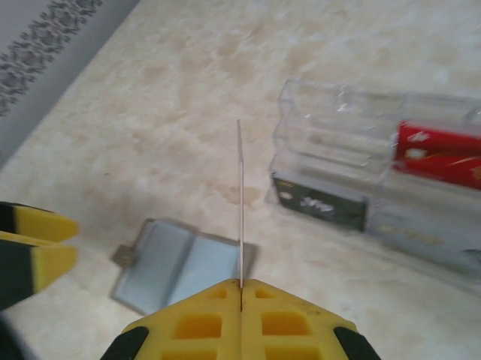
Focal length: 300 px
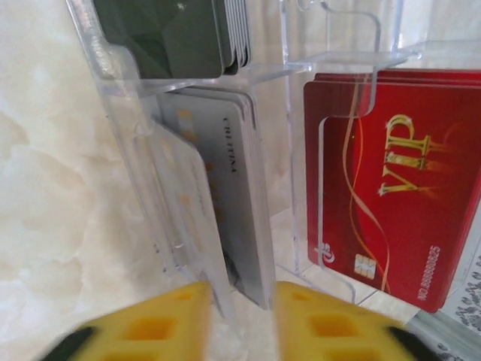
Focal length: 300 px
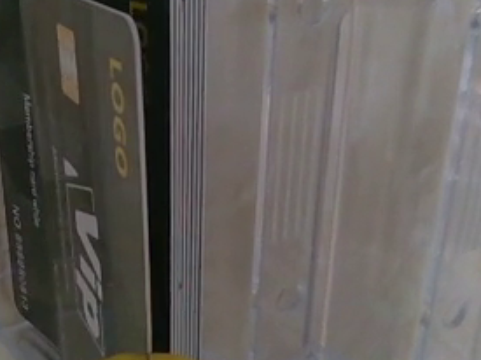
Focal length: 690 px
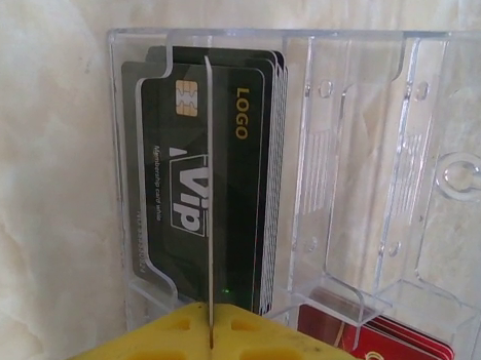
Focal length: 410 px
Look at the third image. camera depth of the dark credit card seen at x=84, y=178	0.112 m
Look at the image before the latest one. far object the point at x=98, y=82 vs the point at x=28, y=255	The point at x=28, y=255
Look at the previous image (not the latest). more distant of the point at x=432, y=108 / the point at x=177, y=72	The point at x=432, y=108
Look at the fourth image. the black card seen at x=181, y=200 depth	0.135 m
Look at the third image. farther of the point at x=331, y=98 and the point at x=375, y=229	The point at x=375, y=229
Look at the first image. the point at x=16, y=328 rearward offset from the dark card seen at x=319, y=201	0.111 m
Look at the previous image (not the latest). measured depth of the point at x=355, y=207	0.228 m
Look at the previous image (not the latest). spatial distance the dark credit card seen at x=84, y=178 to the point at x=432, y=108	0.151 m
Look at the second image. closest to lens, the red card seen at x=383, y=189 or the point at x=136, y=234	The red card seen at x=383, y=189
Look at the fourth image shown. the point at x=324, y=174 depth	0.229 m
